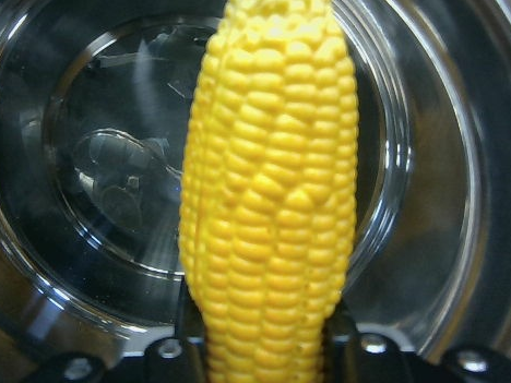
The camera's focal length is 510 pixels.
<question>Hand frame: the yellow corn's up/down offset from the tool axis?
1. up by 5.0 centimeters 2. down by 5.0 centimeters</question>
<answer>1.</answer>
